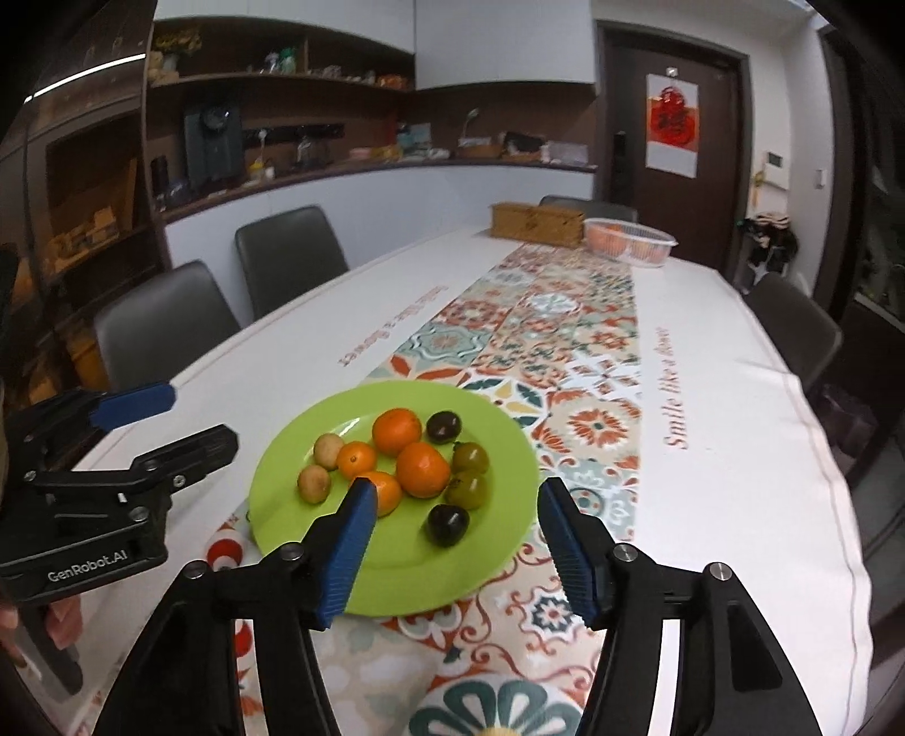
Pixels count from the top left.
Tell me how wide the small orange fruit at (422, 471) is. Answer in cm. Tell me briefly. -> Something like 3.9cm.
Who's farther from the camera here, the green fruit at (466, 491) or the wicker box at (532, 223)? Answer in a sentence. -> The wicker box sits farther back.
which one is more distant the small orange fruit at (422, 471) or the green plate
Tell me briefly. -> The small orange fruit.
